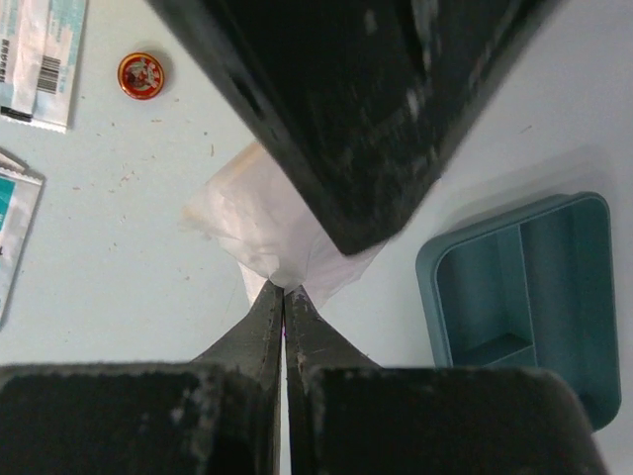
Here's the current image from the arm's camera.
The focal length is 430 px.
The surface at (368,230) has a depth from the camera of 0.08 meters.
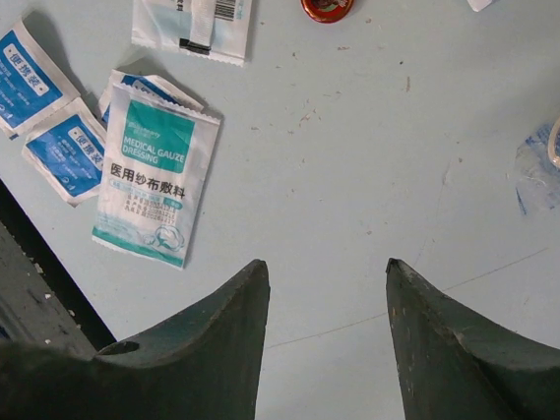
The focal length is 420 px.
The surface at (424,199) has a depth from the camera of 0.23 meters.
